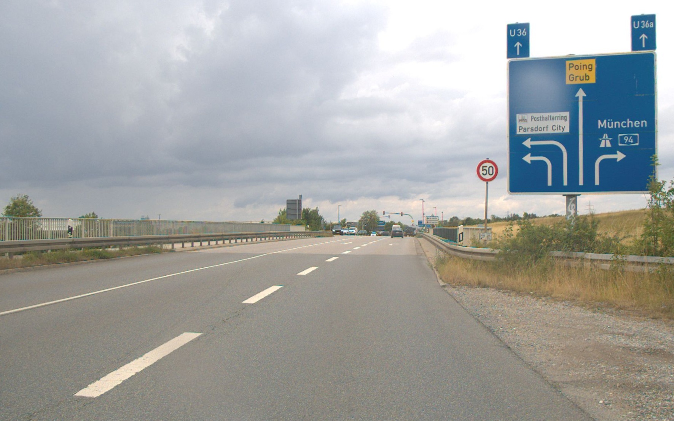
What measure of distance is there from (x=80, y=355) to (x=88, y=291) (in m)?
6.22

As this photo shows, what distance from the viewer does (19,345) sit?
706cm

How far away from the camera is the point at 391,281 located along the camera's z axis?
591 inches

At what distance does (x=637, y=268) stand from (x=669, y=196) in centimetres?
135

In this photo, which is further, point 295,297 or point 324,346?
point 295,297

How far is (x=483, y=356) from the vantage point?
6797 millimetres

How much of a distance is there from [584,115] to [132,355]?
43.9 ft

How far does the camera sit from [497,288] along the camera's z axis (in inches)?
504

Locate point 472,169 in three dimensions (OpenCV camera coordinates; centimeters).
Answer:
(369, -106, 1673)

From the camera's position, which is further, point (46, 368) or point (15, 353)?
point (15, 353)

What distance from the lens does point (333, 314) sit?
986cm

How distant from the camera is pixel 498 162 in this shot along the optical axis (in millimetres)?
16683

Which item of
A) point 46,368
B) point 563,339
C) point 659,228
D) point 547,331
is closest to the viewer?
point 46,368

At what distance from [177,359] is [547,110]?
42.2ft

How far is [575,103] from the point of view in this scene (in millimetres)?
15465

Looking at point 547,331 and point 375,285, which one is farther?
point 375,285

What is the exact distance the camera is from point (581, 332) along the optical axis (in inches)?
308

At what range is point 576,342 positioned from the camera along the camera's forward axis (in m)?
7.41

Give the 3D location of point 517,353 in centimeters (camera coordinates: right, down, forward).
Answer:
(205, 155, 695)

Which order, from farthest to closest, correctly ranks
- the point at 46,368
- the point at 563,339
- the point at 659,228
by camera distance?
the point at 659,228, the point at 563,339, the point at 46,368

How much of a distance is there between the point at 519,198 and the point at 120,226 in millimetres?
20181

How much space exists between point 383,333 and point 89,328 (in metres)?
3.99

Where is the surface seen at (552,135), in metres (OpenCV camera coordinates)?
(5.70, -1.90, 16.26)
